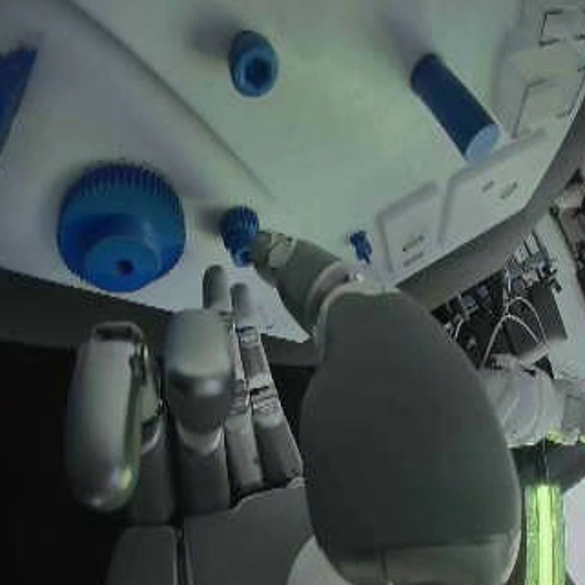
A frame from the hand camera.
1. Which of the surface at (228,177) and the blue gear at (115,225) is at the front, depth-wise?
blue gear at (115,225)
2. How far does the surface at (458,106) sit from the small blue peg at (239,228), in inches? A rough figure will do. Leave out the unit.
4
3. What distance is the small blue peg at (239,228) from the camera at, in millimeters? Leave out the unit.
126
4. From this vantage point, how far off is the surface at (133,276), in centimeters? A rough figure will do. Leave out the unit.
11
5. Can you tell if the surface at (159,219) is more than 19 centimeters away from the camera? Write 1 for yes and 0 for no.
0
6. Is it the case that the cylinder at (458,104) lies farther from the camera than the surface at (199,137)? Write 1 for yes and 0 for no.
0
